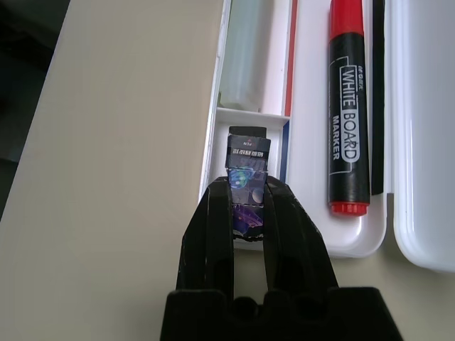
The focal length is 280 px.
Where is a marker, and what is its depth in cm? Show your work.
Pixel: (348, 123)
Edges: (329, 107), (366, 107)
Size in the image = 366 - 329 = 37 px
Real size ≈ 1.7 cm
Distance from the camera = focal length * real size / size in the image = 280 * 1.7 / 37 = 12.9 cm
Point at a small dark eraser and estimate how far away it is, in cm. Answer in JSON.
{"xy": [257, 131], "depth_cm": 11.5}
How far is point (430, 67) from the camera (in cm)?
12.9
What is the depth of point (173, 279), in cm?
13.0
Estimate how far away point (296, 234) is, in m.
0.083
